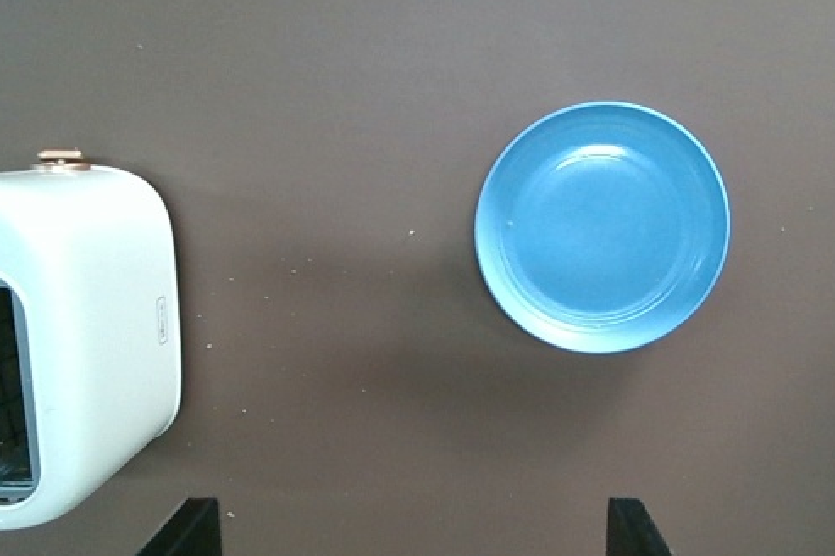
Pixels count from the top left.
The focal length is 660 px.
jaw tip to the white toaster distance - 325 millimeters
